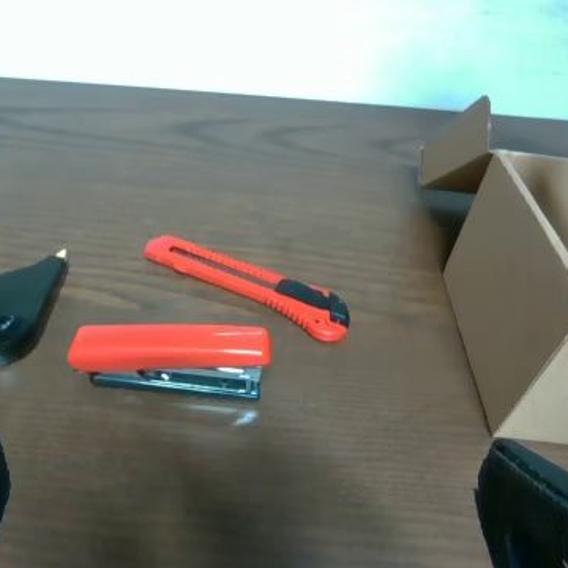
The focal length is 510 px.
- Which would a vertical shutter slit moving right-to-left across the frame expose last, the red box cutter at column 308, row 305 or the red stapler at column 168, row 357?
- The red stapler.
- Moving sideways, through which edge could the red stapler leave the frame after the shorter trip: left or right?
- Left.
